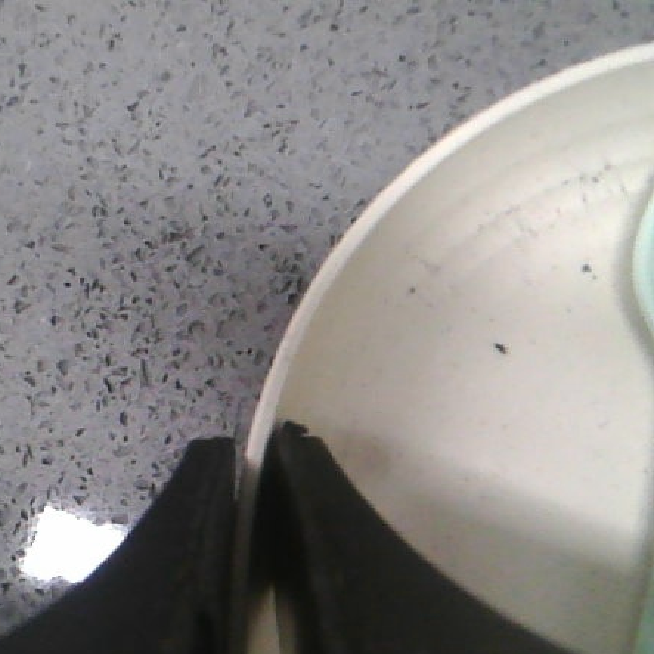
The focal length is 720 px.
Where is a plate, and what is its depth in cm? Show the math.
Location: (467, 355)
Endpoints: (316, 276), (653, 348)
Size in the image = sqrt((653 - 316)**2 + (348 - 276)**2) = 345 px
Actual size ~ 7.0 cm
Distance from the camera = focal length * actual size / size in the image = 720 * 7.0 / 345 = 14.6 cm
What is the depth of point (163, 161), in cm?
16.2
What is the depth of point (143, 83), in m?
0.167
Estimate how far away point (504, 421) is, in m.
0.144
